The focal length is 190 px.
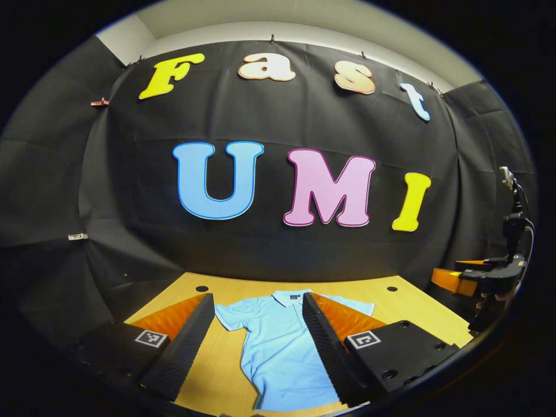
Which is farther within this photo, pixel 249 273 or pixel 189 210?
pixel 249 273

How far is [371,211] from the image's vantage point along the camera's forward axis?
2.248 ft

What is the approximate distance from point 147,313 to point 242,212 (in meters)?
0.527

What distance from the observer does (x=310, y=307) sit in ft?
0.414

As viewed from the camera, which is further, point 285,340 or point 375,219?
point 375,219

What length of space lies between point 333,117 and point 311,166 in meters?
0.247

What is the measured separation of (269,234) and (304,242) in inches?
5.67

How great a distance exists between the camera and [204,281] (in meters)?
0.703

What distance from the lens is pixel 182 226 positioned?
2.139 feet

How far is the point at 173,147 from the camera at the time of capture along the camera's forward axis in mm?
597

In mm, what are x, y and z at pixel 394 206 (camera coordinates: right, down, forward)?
(502, -12, 687)

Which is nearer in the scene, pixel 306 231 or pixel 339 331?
pixel 339 331

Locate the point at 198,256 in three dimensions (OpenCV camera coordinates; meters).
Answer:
(-0.333, 0.235, 0.713)

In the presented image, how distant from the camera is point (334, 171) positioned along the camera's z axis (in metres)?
0.650

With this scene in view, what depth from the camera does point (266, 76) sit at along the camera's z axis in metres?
0.585

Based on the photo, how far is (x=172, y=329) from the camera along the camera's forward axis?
0.076 metres

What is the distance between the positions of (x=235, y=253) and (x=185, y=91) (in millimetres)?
816
